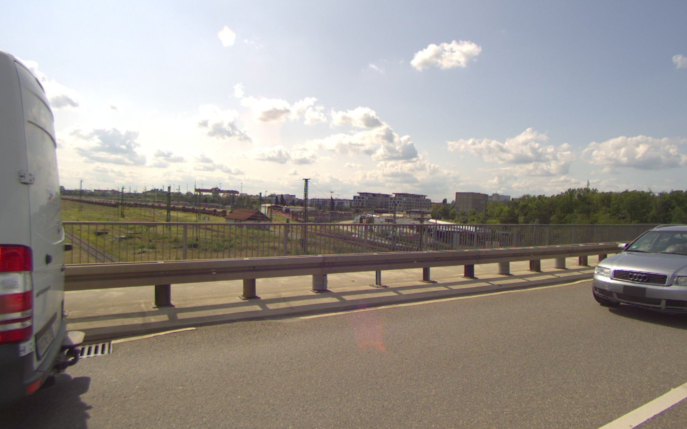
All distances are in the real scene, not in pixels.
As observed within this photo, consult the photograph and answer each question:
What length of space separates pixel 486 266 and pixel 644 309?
13.4 feet

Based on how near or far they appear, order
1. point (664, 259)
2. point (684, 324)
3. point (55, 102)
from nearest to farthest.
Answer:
1. point (55, 102)
2. point (684, 324)
3. point (664, 259)

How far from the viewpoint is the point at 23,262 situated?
2.29 m

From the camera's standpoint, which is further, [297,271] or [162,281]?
[297,271]

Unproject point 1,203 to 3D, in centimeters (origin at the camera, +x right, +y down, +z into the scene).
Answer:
(-204, -6, 229)

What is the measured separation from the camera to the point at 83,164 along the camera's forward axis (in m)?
2.47

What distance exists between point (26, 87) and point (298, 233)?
7.55m

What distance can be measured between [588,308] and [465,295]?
6.56 ft

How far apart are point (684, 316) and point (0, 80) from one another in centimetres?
878

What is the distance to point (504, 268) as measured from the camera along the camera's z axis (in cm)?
996

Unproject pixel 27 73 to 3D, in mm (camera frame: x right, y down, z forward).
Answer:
(-1999, -862, 2445)

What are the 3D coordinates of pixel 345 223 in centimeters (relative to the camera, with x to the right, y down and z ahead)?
(6, 23, 1059)

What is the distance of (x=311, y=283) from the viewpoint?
7.08 m

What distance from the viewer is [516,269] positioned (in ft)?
34.7

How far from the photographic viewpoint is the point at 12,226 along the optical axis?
230 cm

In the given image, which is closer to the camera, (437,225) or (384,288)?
(384,288)

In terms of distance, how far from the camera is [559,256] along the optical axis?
1148 centimetres

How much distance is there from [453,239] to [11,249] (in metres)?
12.2

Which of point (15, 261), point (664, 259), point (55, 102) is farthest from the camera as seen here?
point (664, 259)

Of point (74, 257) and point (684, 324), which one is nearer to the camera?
point (74, 257)

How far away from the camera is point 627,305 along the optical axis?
705 centimetres

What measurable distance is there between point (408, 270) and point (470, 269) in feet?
5.27

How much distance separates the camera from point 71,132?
249cm
